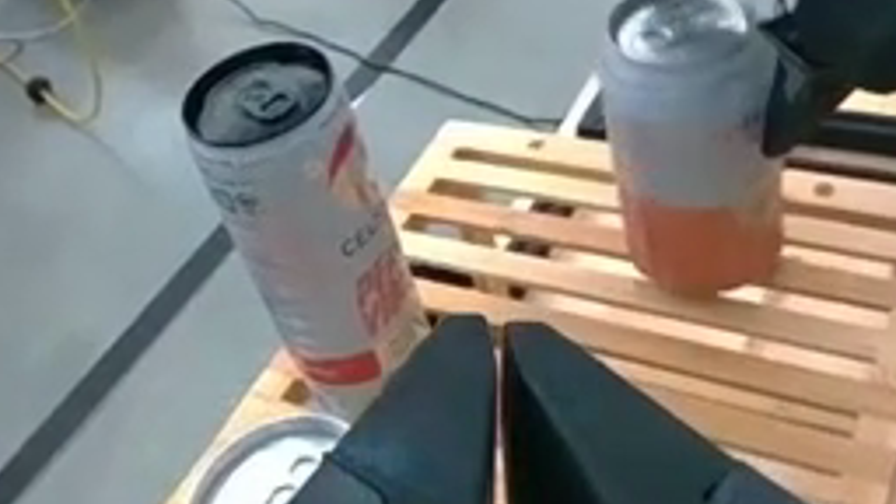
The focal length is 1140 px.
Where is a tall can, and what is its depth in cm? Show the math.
Location: (267, 120)
Edges: (241, 259), (381, 194)
Size in the image = sqrt((381 - 241)^2 + (259 - 194)^2) = 154 px
Actual size: about 5.4 cm
Distance from the camera = focal length * actual size / size in the image = 1140 * 5.4 / 154 = 40.0 cm
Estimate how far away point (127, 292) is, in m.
2.161
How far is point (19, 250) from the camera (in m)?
2.346
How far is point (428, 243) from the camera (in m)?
0.537
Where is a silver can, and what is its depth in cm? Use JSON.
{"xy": [267, 460], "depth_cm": 30.5}
